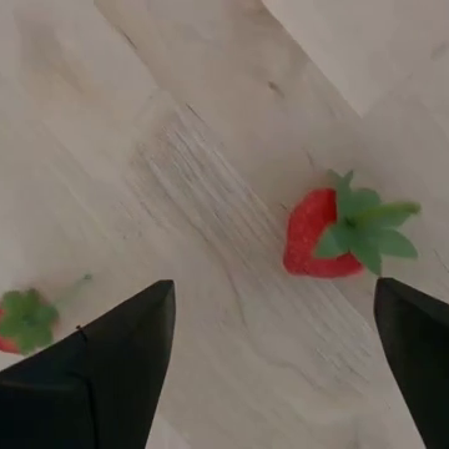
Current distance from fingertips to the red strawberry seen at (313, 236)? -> 37mm
